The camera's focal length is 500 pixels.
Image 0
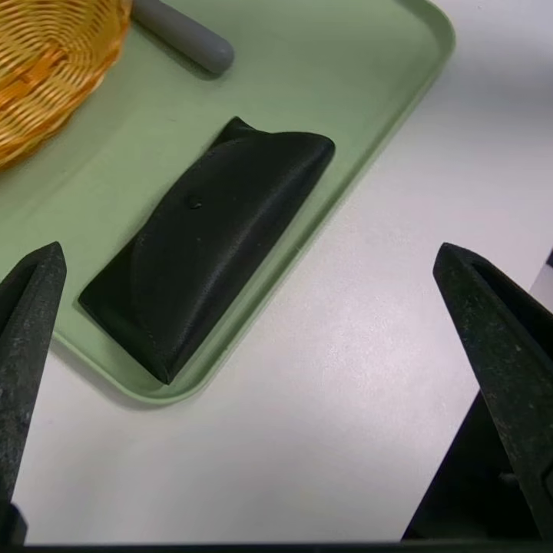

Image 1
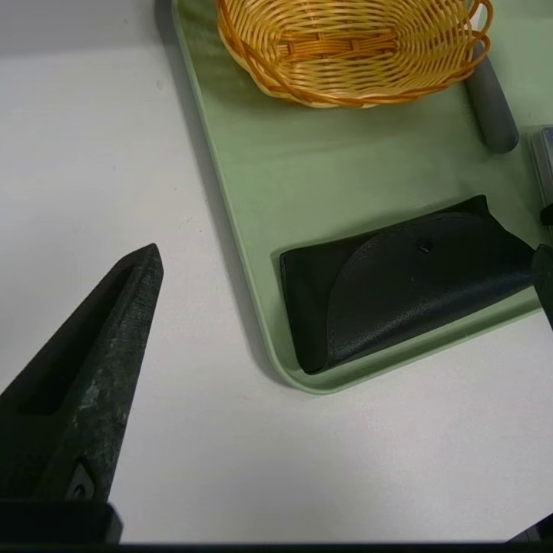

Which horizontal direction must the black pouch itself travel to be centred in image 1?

left

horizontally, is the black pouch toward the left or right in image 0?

left

